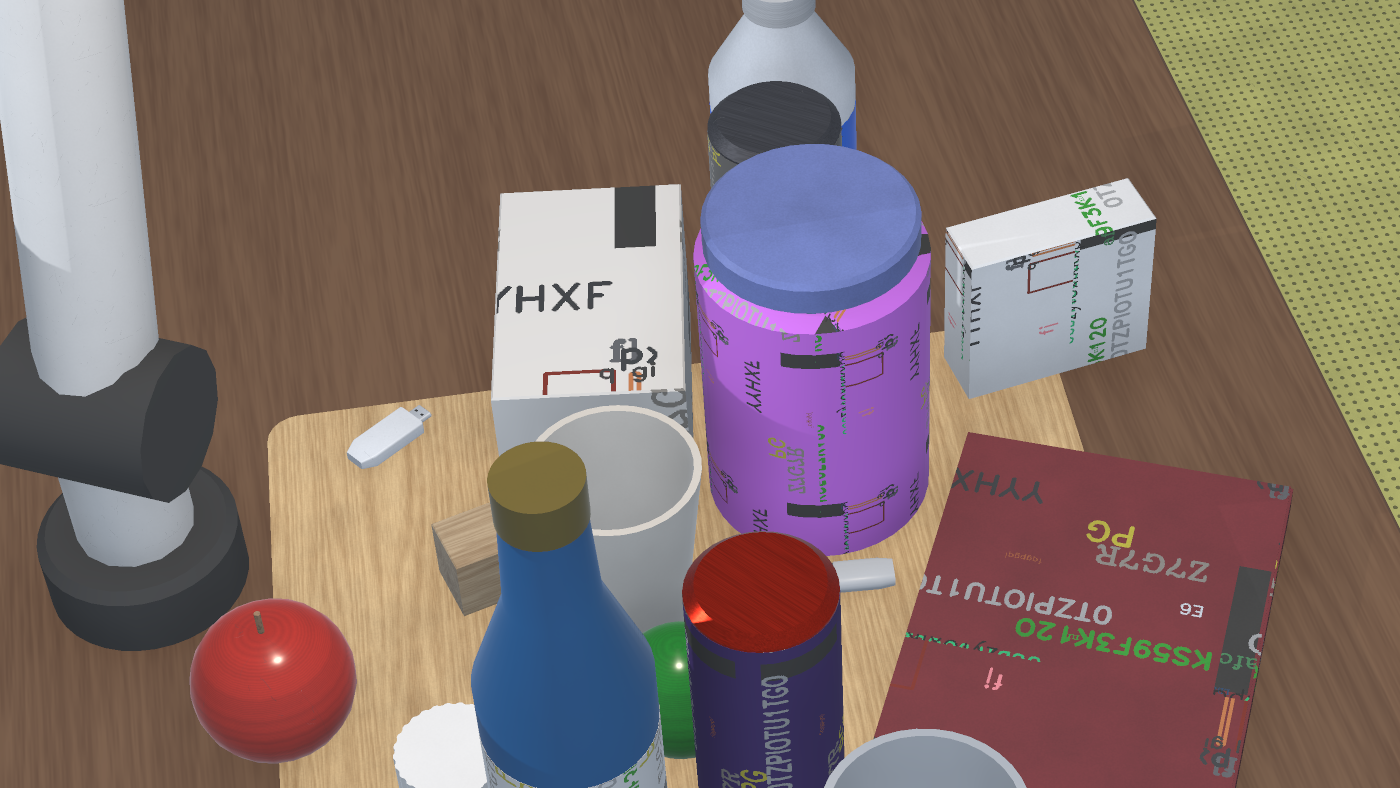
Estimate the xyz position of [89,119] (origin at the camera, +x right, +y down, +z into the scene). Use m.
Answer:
(-0.211, -0.095, 0.985)

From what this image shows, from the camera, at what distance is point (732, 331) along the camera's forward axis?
1057mm

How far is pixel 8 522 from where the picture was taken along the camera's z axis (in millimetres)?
1173

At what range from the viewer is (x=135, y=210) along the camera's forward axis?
3.344ft

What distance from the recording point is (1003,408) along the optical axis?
1189mm

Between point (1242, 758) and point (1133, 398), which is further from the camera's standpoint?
point (1133, 398)

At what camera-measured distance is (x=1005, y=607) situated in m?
1.095

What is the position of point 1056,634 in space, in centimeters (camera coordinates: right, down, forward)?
(13.6, 9.2, 108.4)

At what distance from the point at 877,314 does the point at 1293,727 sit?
22.1cm

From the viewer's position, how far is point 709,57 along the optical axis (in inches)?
53.75

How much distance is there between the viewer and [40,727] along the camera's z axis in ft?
3.595

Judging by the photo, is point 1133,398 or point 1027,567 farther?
point 1133,398

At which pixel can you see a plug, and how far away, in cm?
[387, 437], 118.6 cm

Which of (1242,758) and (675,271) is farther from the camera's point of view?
(675,271)

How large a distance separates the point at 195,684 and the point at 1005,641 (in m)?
0.305

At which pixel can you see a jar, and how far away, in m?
(815, 346), 1.046 m

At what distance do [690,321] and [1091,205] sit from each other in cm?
18.6

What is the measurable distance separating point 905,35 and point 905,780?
1.703 feet

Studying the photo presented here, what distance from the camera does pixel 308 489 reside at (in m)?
1.177
